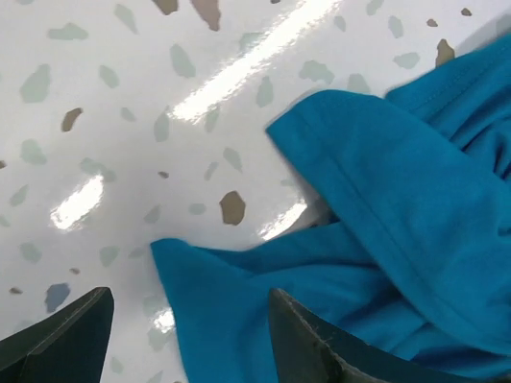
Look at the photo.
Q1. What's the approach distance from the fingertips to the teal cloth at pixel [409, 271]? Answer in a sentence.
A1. In the gripper's forward direction, the gap from the tips to the teal cloth at pixel [409, 271] measures 2.3 cm.

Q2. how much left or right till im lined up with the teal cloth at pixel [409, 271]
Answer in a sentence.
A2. The lateral move that lines the hand up with the teal cloth at pixel [409, 271] is 10.4 cm right.

